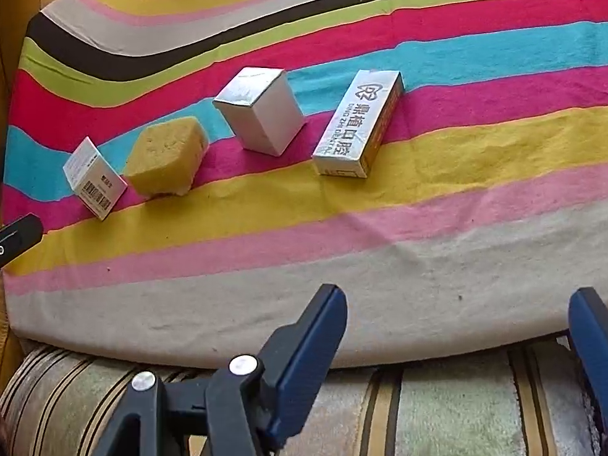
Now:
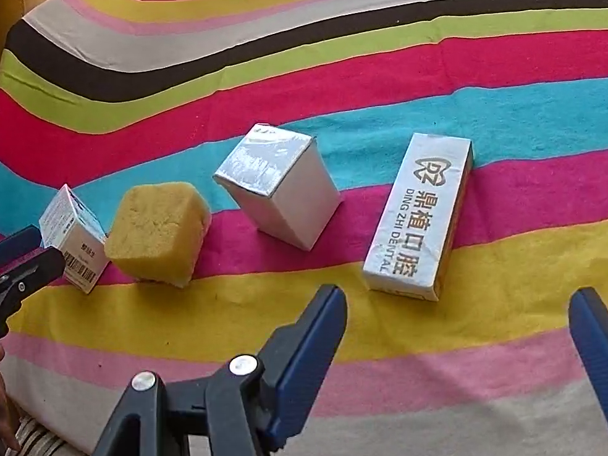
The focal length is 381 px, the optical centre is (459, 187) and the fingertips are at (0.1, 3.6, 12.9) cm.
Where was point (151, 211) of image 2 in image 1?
[163, 139]
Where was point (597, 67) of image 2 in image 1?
[518, 21]
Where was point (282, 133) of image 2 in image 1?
[263, 69]
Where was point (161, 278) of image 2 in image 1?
[167, 190]
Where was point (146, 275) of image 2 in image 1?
[155, 188]
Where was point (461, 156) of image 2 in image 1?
[390, 81]
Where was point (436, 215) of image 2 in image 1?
[367, 117]
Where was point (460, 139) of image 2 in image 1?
[391, 71]
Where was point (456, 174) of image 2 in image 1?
[385, 92]
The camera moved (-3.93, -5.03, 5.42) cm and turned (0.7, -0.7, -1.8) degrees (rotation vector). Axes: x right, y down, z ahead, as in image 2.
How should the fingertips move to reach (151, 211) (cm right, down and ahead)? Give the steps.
In image 1: (163, 139)
Lens distortion: too large to triangulate
Estimated depth ≈ 15.1 cm
Right of the camera ≈ -16.2 cm
Down from the camera ≈ 1.3 cm
Offset = (right, down, depth) − fingertips = (-16.2, 1.3, 15.1) − (0.1, 3.6, 12.9) = (-16.3, -2.3, 2.2) cm
If I closed now, would that point be between the fingertips? no
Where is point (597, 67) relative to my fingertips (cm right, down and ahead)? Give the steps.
In image 1: (518, 21)
Lens distortion: too large to triangulate
Estimated depth ≈ 24.3 cm
Right of the camera ≈ 9.6 cm
Down from the camera ≈ -8.3 cm
Offset = (right, down, depth) − fingertips = (9.6, -8.3, 24.3) − (0.1, 3.6, 12.9) = (9.5, -11.9, 11.4) cm
If I closed now, would that point be between the fingertips? no
